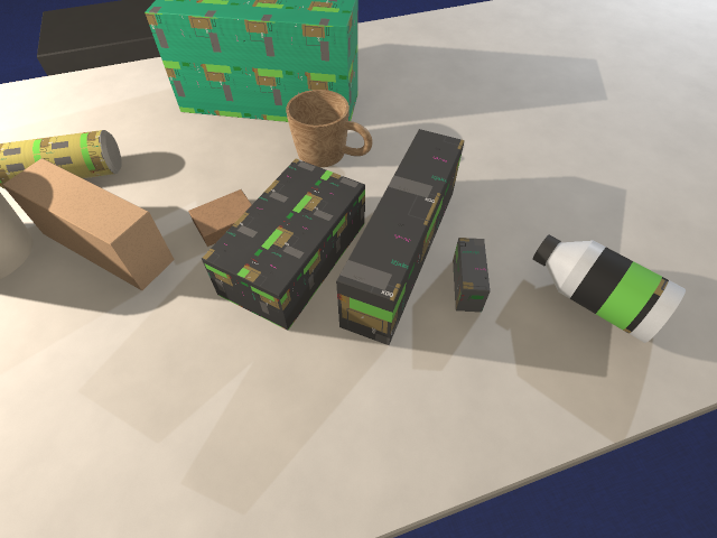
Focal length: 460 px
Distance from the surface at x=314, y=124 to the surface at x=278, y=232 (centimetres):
23
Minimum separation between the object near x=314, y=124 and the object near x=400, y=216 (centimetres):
6
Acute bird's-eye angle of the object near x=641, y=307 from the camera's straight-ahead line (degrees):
49
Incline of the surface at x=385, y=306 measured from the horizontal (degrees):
90
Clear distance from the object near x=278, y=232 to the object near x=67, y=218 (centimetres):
7
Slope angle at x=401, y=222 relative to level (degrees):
0
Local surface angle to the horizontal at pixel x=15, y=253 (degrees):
86
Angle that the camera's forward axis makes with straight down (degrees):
36
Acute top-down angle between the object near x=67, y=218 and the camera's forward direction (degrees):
60
